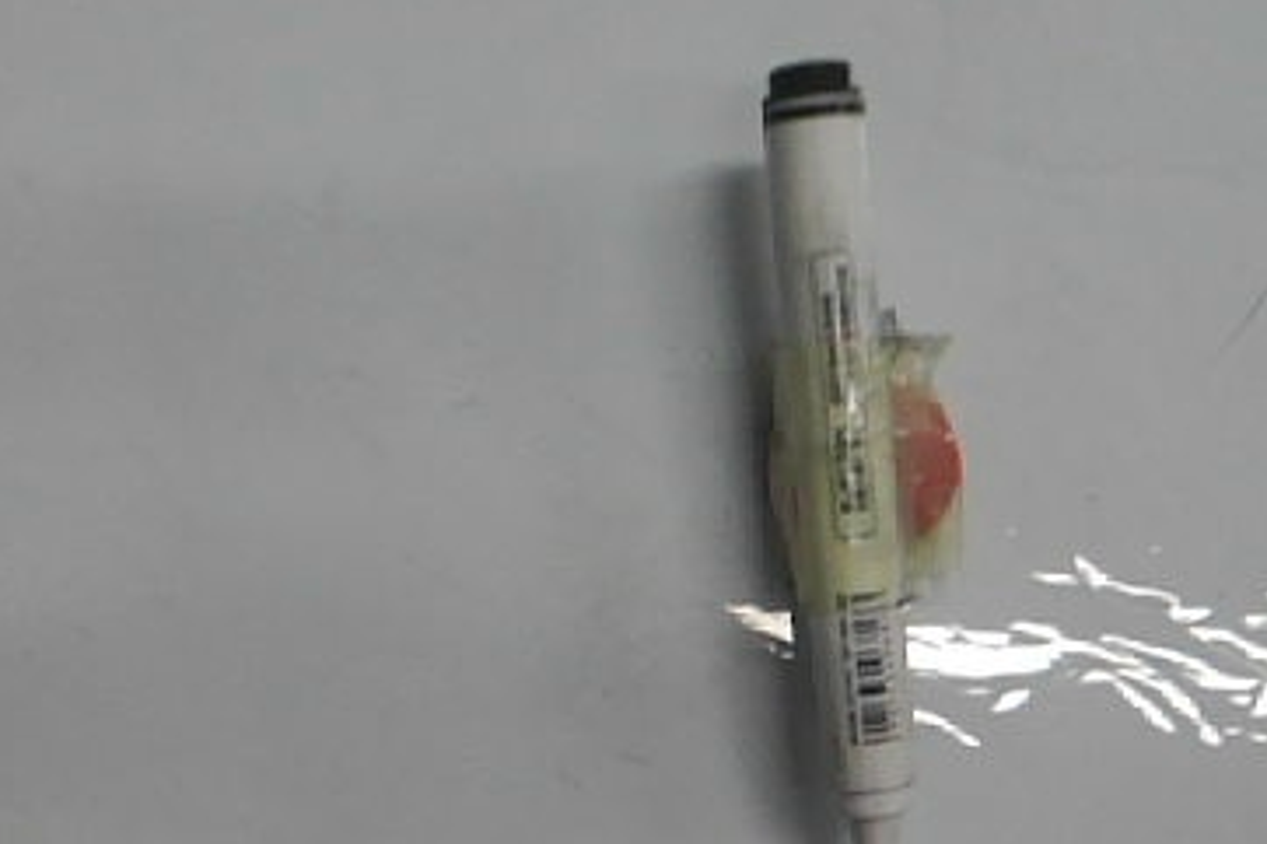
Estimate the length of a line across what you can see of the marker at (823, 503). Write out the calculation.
Physical size ≈ 1.9 cm
Opposite edges: (775, 506), (897, 499)
Size in pixels = √((897 − 775)² + (506 − 499)²) = 122 px
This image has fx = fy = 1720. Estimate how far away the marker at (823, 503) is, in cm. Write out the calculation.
Distance from the camera = focal length × physical size / size in pixels = 1720 × 1.9 / 122 = 26.8 cm
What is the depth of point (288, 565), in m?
0.29
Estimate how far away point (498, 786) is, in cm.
28.6
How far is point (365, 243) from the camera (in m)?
0.28
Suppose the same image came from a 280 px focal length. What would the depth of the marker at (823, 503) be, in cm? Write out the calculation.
Distance from the camera = focal length × physical size / size in pixels = 280 × 1.9 / 122 = 4.4 cm
